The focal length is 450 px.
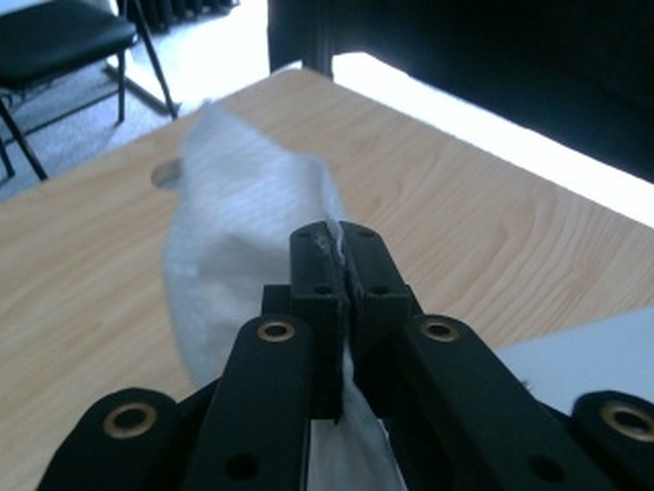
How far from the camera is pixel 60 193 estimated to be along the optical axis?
401 millimetres

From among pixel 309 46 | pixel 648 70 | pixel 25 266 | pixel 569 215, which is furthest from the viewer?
pixel 309 46

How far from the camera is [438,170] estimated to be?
0.442 meters

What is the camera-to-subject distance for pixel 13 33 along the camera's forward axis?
1.014 meters

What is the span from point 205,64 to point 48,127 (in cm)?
65.5

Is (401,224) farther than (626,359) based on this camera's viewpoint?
Yes

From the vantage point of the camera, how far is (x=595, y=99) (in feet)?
3.462

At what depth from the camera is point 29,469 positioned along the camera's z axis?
24.2cm

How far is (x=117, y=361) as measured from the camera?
0.951ft

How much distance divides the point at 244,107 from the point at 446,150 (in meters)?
0.232

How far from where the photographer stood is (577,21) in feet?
3.348

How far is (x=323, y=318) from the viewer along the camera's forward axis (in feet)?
0.264

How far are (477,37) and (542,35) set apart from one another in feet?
0.545

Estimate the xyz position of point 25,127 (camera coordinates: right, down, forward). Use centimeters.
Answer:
(-106.5, -41.6, 147.6)

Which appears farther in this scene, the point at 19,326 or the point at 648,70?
the point at 648,70

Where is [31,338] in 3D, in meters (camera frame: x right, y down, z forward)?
(-0.210, 0.066, 0.298)

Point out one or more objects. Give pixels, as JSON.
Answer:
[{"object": "white wipe", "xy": [248, 205]}]

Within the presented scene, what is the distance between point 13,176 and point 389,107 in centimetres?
130.4
